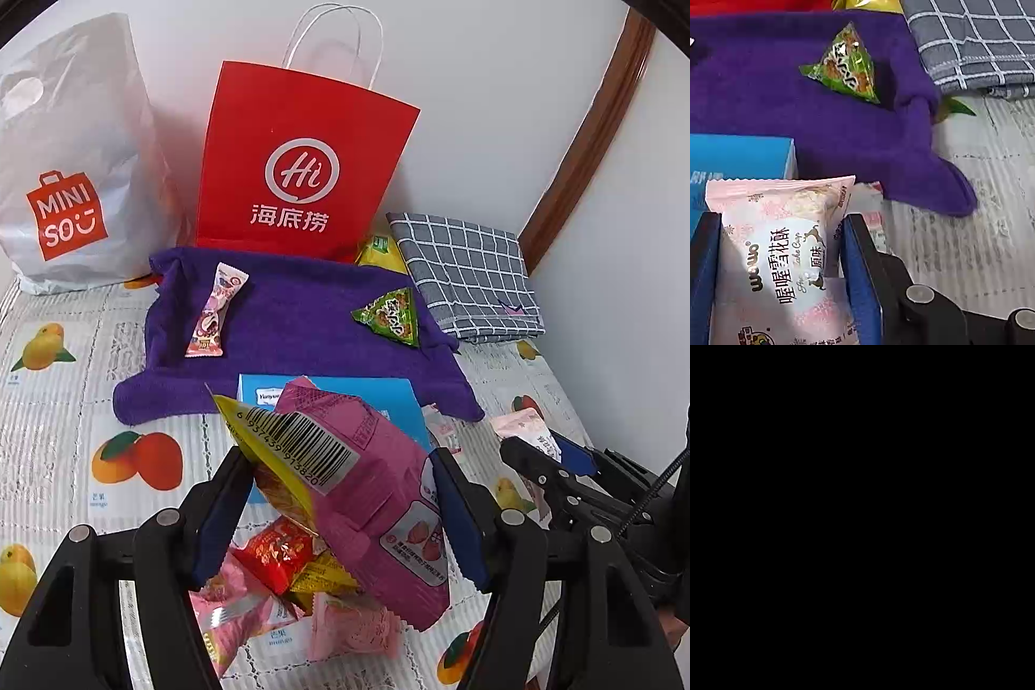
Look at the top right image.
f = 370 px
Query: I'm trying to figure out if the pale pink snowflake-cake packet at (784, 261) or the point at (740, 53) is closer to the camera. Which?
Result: the pale pink snowflake-cake packet at (784, 261)
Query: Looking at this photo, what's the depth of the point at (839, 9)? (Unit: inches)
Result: 15.3in
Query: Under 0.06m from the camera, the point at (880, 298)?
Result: no
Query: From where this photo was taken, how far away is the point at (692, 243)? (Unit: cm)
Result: 9.4cm
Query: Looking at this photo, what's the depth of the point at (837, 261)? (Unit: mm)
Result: 116mm
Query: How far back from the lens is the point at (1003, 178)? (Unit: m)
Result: 0.302m
